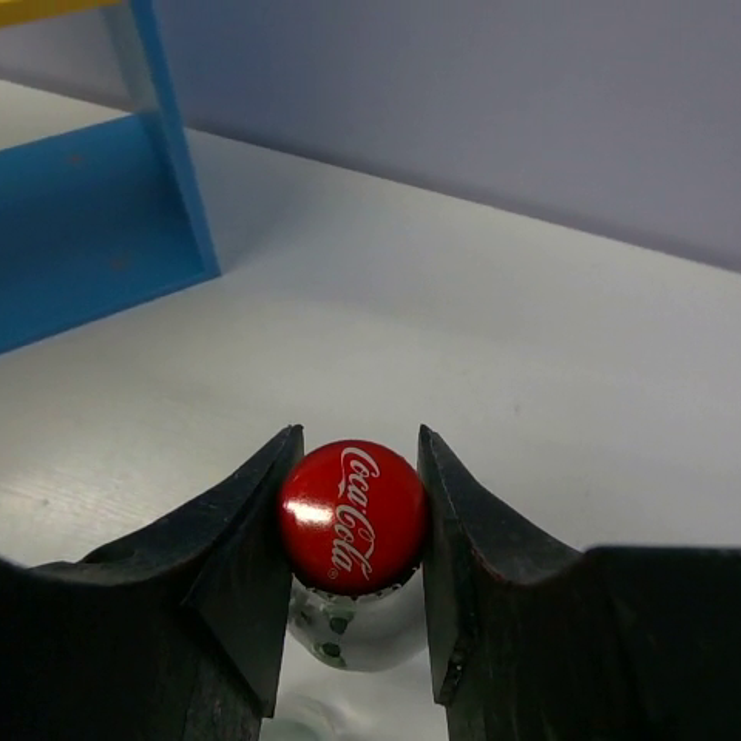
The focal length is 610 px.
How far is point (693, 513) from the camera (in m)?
0.498
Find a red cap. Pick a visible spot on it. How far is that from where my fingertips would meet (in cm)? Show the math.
Where the fingertips would meet: at (359, 442), depth ≈ 14.9 cm
Red cap: at (354, 487), depth ≈ 10.7 cm
Ahead = object depth − fingertip depth = 10.7 − 14.9 = -4.2 cm
Right of the fingertips ≈ 0.1 cm
Down from the fingertips ≈ 0.3 cm
Straight-line distance = √(ahead² + right² + down²) = √((-4.2)² + 0.1² + 0.3²) = 4.2 cm
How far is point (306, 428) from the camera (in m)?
0.492
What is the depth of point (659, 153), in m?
0.513
